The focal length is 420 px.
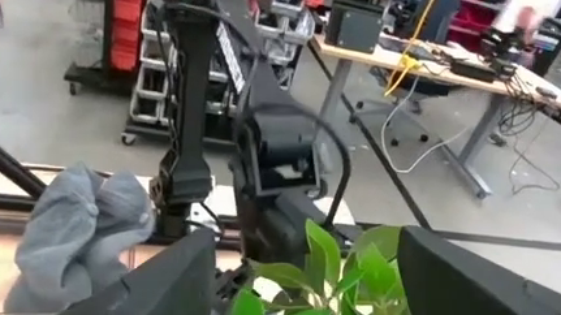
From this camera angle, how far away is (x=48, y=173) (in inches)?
27.57

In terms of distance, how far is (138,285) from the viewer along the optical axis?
0.070m

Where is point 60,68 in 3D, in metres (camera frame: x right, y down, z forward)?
(-1.548, -0.626, 2.883)

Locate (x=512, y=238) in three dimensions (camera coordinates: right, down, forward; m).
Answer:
(1.483, 0.524, 2.711)

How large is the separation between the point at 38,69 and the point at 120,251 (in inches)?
110.83

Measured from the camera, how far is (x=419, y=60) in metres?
2.599

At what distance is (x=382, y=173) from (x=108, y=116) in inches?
73.60

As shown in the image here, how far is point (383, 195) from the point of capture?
108.50 inches

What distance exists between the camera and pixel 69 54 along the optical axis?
308.9 cm

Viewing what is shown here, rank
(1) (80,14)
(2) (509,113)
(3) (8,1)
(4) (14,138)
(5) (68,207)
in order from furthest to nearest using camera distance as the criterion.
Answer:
(3) (8,1)
(2) (509,113)
(1) (80,14)
(4) (14,138)
(5) (68,207)

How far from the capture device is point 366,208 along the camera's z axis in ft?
8.515

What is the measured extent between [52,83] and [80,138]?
67.1cm

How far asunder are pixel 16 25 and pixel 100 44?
123.3cm

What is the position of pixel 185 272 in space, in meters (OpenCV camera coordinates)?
(-0.018, 0.021, 0.076)

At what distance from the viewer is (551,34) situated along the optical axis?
4786 mm

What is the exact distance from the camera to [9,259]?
601mm

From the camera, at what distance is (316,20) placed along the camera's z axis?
2.354 metres

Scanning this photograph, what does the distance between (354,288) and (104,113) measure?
2.598 meters

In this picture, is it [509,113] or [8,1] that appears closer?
[509,113]

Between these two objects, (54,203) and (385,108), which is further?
(385,108)

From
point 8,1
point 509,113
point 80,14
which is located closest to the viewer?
point 80,14

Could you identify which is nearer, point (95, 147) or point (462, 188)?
point (95, 147)

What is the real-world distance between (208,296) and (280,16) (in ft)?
7.389
